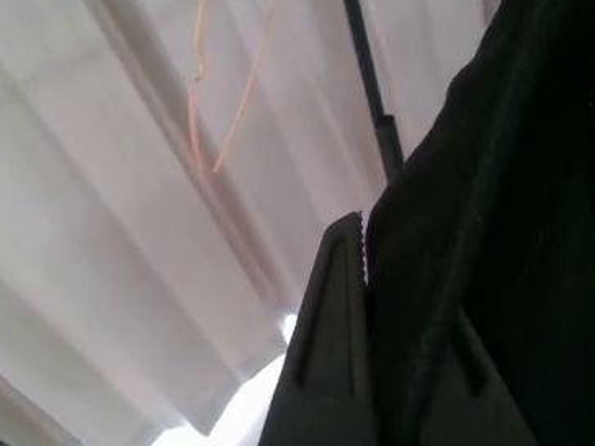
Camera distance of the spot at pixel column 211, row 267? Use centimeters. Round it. Around 115 cm.
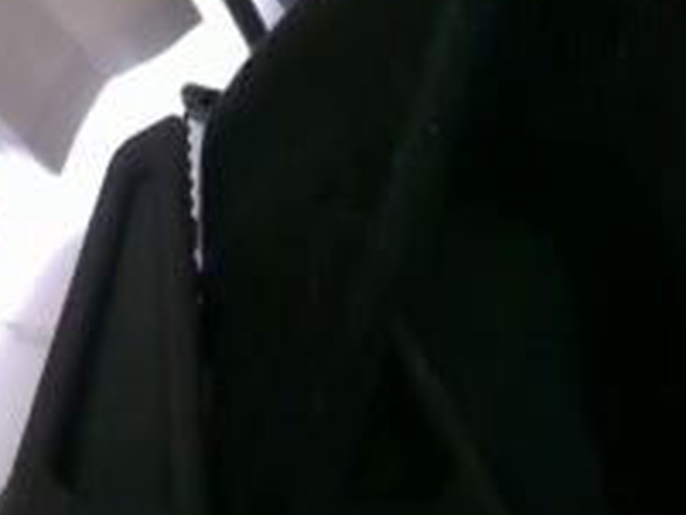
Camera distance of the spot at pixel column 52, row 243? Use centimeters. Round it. Around 126 cm.
